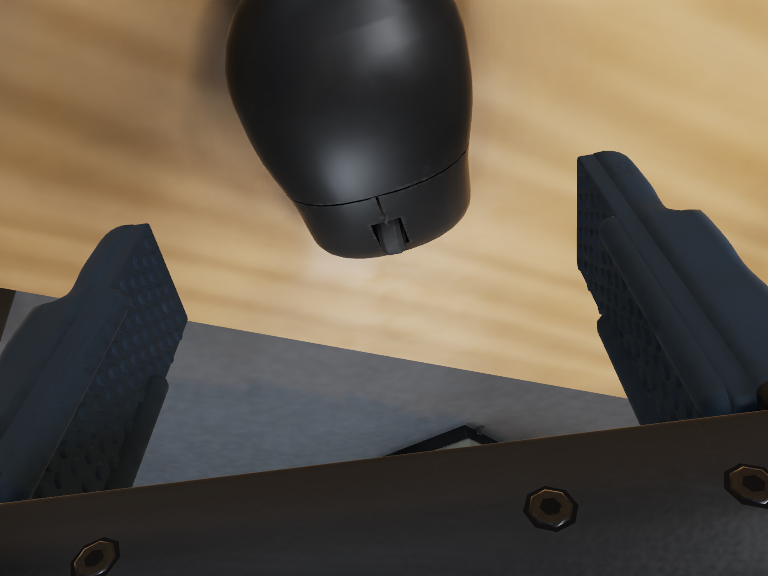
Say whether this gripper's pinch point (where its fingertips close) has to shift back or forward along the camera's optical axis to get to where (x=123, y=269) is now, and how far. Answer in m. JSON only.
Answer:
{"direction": "back", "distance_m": 0.020}

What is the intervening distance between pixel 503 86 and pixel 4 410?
159 millimetres

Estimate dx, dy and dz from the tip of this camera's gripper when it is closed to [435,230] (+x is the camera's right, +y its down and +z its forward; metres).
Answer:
(0.020, -0.008, 0.059)

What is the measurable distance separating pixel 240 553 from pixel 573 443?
0.110ft

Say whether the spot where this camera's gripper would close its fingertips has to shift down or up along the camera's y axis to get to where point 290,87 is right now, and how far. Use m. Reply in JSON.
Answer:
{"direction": "up", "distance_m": 0.036}

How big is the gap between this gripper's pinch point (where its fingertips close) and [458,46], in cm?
5.3

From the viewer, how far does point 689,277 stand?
0.100m

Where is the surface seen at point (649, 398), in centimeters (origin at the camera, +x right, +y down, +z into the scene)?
(4.5, 1.9, 11.2)

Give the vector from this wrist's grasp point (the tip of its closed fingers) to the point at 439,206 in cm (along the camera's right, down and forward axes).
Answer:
(2.0, -1.4, 4.5)

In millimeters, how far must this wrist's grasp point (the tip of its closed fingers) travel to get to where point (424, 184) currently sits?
39

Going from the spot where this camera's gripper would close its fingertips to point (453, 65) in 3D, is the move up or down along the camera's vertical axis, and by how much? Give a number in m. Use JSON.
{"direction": "up", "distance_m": 0.044}

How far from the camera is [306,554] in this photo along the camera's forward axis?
0.197 feet

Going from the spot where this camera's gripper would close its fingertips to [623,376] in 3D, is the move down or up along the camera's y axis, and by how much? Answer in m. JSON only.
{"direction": "down", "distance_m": 0.026}

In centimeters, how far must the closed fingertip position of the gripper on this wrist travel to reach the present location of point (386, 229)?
4.6

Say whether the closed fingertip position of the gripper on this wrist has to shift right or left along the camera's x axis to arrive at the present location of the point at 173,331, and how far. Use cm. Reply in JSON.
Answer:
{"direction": "left", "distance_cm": 4.5}

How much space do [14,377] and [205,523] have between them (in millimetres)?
60

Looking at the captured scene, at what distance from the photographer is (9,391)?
0.338ft

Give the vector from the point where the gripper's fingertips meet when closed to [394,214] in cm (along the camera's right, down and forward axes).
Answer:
(0.7, -1.1, 3.9)

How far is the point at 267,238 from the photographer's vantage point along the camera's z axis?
0.250 m

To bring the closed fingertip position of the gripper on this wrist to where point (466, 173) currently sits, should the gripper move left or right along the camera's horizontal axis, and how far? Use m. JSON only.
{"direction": "right", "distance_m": 0.028}
